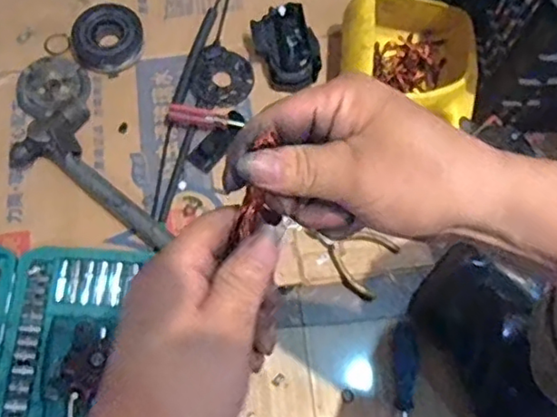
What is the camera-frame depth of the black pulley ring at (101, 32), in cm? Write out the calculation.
Edge pixels: (69, 37), (143, 37)
Real size across the view ≈ 11.1 cm
Size in pixels = 143 - 69 = 74 px
Focal length ≈ 620 px
Depth = focal length × real size / size in pixels = 620 × 11.1 / 74 = 93.0 cm
